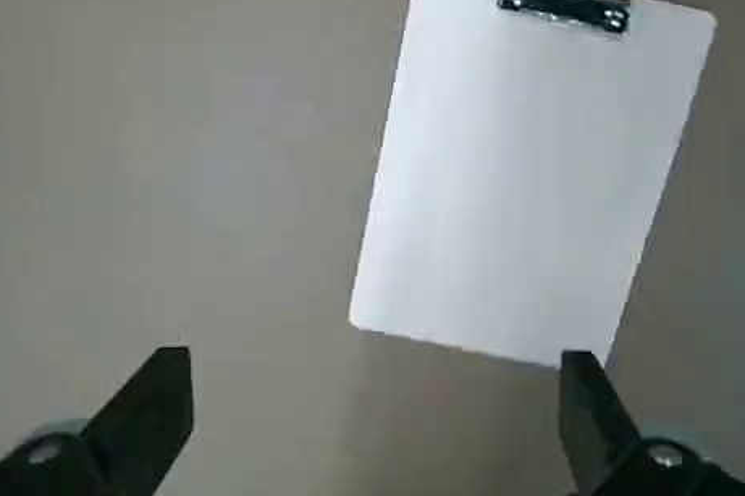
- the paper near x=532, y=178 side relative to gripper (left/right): right
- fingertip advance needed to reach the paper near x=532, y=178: 13 inches
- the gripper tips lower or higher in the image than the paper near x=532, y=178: lower
